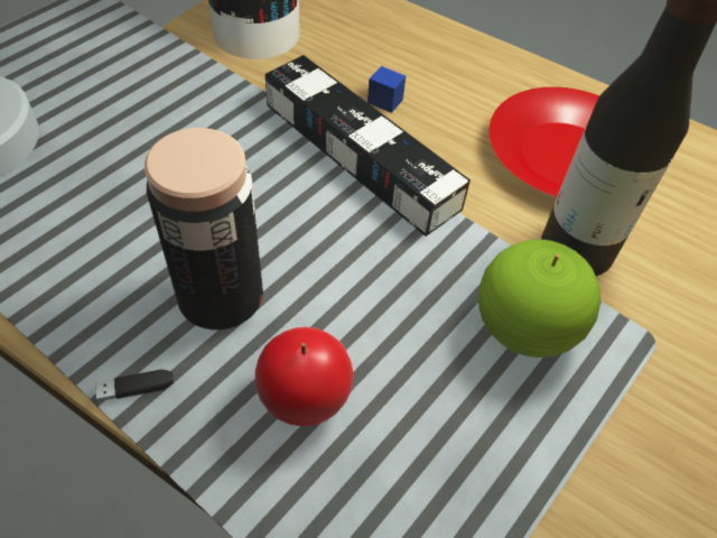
The camera depth at the plug seen at (134, 385) is 45.3 cm.
The camera sees the block seen at (385, 89) at a depth of 62.7 cm.
The camera depth at the jar seen at (206, 225) is 39.6 cm.
